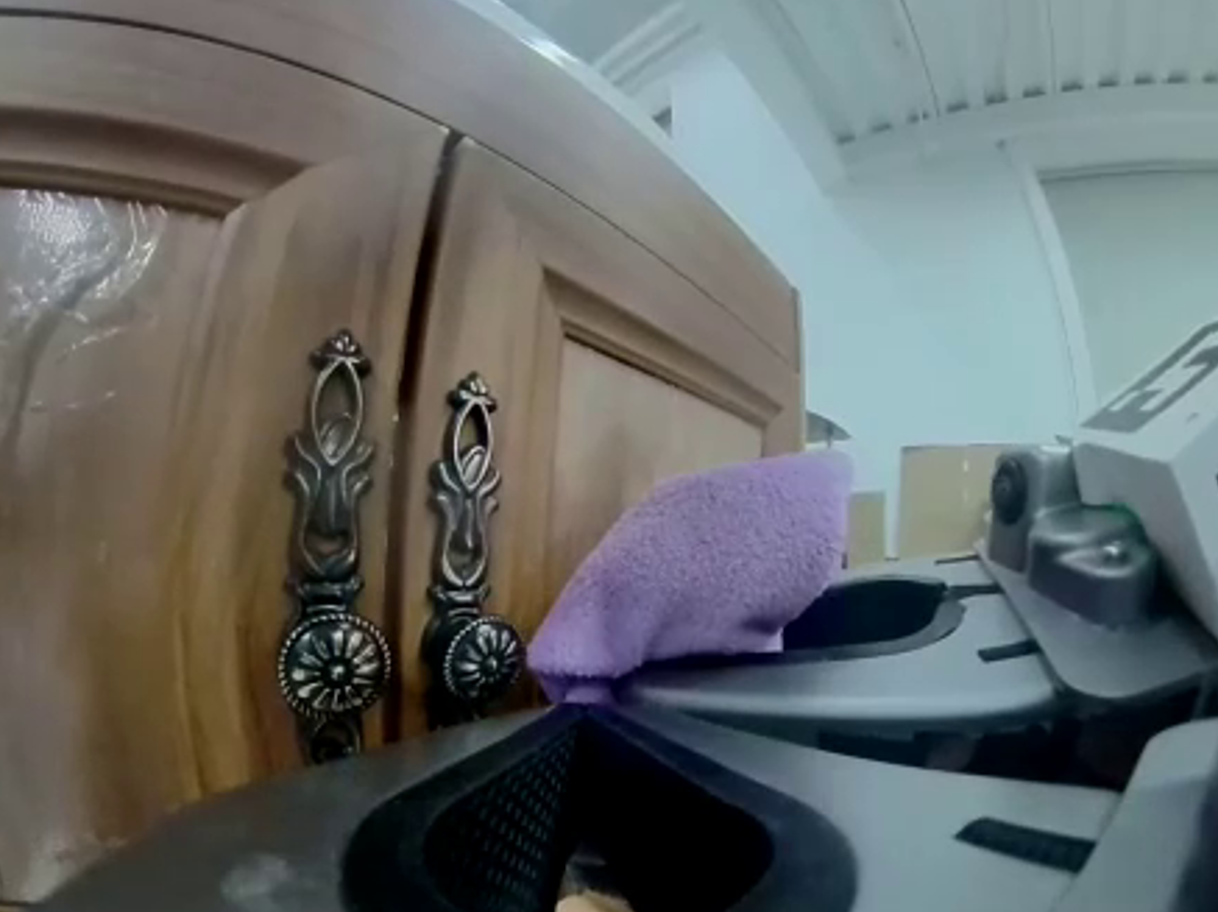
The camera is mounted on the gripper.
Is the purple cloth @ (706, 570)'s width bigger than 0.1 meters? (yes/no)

No.

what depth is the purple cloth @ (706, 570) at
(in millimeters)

I'd say 97 millimeters.

